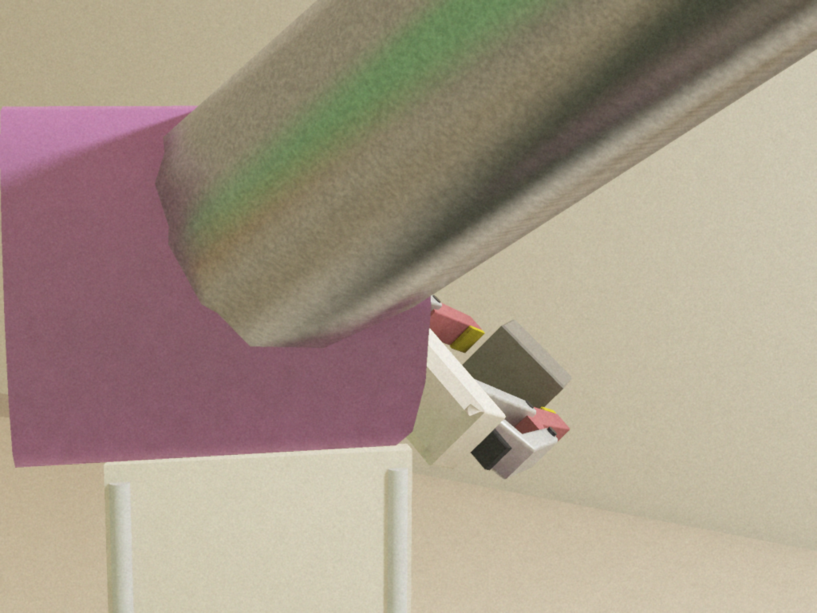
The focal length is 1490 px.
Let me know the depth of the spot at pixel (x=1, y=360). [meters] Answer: 5.96 metres.
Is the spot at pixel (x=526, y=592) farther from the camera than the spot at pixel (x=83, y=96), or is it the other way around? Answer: The spot at pixel (x=83, y=96).
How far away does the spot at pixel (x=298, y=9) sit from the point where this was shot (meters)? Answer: 4.91 metres.
